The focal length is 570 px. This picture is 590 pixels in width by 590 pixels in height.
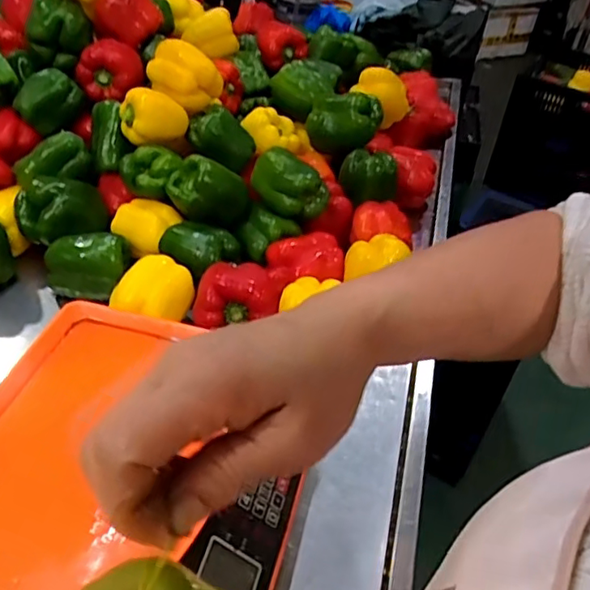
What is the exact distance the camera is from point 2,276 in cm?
76.5

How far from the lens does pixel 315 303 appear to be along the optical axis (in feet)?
0.831

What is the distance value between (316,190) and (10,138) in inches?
18.20

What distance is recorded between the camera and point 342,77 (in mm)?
997

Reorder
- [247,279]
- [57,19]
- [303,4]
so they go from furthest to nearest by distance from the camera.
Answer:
1. [303,4]
2. [57,19]
3. [247,279]

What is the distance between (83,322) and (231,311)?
17.4 cm

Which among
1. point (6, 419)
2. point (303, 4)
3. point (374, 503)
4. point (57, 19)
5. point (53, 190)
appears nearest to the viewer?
point (6, 419)

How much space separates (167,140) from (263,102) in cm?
21.6

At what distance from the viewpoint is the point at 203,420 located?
0.658ft

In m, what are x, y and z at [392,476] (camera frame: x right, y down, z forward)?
(0.102, 0.191, 0.602)

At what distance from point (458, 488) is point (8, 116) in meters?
1.318

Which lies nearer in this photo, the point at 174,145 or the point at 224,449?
the point at 224,449

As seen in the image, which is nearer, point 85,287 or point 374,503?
point 374,503

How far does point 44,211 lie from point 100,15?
367mm

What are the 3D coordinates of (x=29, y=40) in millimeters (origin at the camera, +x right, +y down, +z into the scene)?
(-405, -389, 875)

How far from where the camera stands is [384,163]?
0.849 metres

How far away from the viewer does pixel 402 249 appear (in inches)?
28.28

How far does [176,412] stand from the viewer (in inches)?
7.85

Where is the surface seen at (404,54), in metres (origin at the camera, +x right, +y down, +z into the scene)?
(0.229, -0.504, 1.203)

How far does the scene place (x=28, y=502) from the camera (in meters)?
0.450

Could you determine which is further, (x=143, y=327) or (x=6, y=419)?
(x=143, y=327)

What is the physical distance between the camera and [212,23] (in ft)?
3.293

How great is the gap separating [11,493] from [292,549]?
23.1cm
